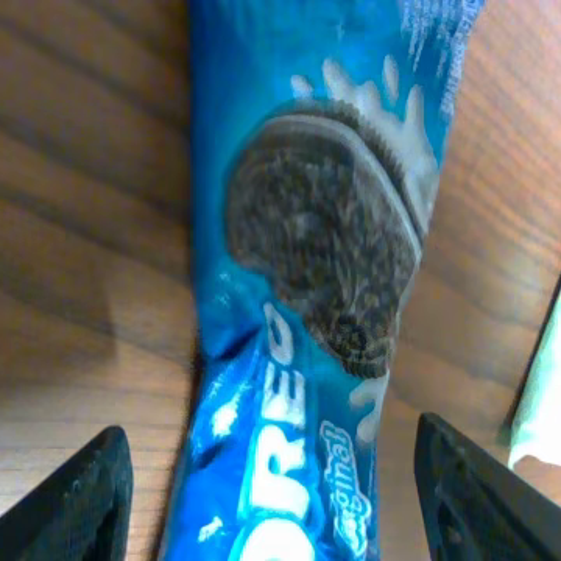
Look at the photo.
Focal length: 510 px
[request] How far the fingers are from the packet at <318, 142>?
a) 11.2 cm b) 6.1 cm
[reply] b
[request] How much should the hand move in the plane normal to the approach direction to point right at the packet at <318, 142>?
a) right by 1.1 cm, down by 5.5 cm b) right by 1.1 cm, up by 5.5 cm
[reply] b
